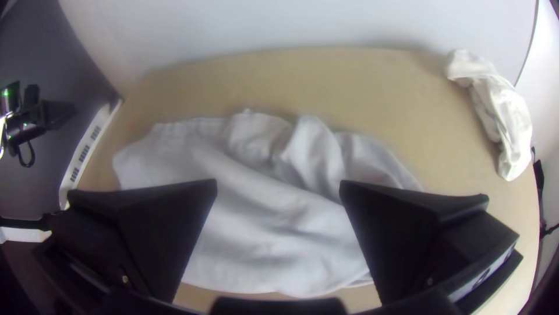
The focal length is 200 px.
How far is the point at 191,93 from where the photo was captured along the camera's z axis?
1.549ft

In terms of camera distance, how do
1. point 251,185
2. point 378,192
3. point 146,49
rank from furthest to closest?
point 146,49 → point 251,185 → point 378,192

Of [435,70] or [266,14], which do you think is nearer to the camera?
[435,70]

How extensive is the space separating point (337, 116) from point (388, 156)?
0.104 m

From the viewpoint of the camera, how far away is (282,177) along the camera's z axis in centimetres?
25.1

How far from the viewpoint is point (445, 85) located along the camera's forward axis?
0.915ft

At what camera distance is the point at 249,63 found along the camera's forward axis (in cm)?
47.9

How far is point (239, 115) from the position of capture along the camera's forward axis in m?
0.334

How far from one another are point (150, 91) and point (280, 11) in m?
0.507

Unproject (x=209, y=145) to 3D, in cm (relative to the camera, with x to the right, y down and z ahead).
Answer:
(-12.2, 2.0, 32.9)

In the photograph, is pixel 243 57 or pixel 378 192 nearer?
pixel 378 192

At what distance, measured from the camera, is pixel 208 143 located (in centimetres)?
33.3

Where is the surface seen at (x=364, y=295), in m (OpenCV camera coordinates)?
(0.091, 0.176, 0.149)

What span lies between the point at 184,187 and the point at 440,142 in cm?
31.5

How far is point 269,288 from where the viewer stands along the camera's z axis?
0.553ft

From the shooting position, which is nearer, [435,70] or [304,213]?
[304,213]

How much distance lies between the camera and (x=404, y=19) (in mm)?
395

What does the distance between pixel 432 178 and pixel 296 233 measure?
0.189 m

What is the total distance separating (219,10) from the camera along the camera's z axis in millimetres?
528

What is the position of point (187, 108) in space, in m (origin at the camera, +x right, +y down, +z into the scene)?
(-0.218, -0.059, 0.434)

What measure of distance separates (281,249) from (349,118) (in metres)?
0.211

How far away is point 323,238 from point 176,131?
35.1cm

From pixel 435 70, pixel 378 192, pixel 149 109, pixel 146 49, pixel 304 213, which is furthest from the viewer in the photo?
pixel 146 49
